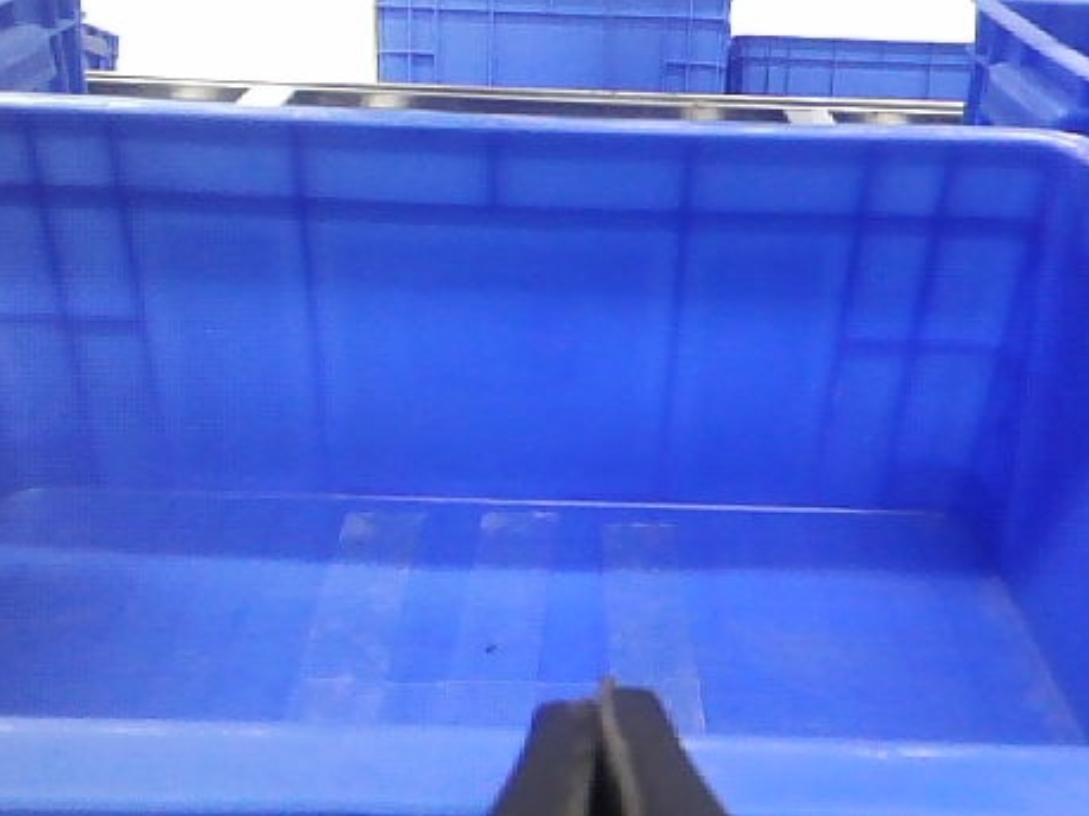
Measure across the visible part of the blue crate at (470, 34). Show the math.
True size ≈ 33.8 cm
Edges: (378, 30), (727, 44)
Size in the image = sqrt((727 - 378)^2 + (44 - 30)^2) = 349 px
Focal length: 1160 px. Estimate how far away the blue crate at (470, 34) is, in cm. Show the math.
Distance from the camera = focal length * true size / size in the image = 1160 * 33.8 / 349 = 112.3 cm
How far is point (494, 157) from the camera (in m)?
0.39
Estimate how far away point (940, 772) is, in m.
0.18
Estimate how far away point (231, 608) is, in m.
0.40
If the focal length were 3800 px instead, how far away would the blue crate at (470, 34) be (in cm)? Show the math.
Distance from the camera = focal length * true size / size in the image = 3800 * 33.8 / 349 = 368.0 cm
